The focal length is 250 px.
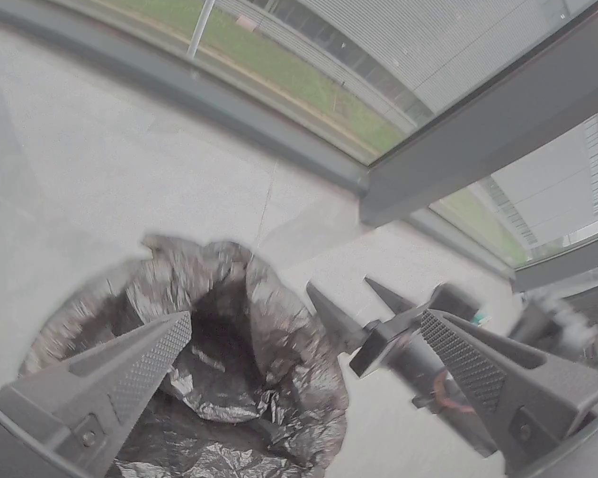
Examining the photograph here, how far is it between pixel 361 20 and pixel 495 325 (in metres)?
1.33

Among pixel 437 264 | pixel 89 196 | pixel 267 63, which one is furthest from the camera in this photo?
pixel 437 264

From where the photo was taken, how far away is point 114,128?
33.7 cm

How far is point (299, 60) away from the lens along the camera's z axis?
0.40m

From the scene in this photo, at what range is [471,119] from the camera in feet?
1.26

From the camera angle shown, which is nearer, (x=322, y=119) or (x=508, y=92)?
(x=508, y=92)

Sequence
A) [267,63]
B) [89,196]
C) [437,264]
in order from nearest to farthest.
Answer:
[89,196]
[267,63]
[437,264]

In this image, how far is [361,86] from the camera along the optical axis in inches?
16.97

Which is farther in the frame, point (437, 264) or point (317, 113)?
point (437, 264)

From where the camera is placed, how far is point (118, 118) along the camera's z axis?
1.125 ft

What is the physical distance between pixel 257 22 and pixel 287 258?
44.6 centimetres

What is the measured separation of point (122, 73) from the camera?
348mm

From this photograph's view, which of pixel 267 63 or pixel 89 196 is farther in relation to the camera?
pixel 267 63

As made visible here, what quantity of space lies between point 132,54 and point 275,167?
38.6 centimetres

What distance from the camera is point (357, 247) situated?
586 millimetres

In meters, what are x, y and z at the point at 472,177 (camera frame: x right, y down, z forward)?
(0.331, -0.106, 0.397)

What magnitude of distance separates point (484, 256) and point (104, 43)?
1504mm

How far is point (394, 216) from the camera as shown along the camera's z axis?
0.56 meters

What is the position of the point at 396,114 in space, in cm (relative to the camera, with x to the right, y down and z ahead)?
(22.1, -27.3, 47.9)

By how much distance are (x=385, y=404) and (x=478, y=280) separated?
80.0 cm

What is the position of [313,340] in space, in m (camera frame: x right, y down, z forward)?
(0.010, 0.076, 0.180)

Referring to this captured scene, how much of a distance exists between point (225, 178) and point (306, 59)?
0.922 ft

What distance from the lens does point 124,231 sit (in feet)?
1.07
